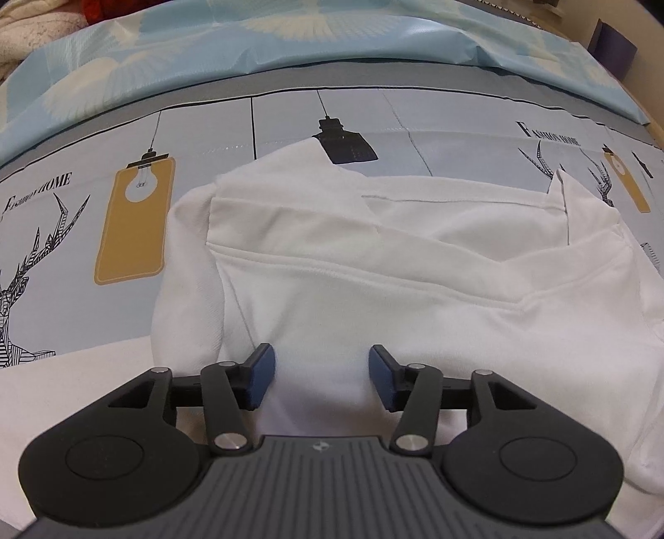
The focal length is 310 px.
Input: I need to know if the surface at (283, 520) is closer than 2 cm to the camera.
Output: nope
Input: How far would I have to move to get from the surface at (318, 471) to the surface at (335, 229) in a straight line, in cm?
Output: It comes to 13.2 cm.
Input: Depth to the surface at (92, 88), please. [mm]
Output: The depth is 258 mm.
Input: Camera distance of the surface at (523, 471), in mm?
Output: I'd estimate 44 mm.
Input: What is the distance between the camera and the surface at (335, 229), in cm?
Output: About 16.7 cm from the camera.
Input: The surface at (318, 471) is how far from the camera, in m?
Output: I'd estimate 0.052 m.
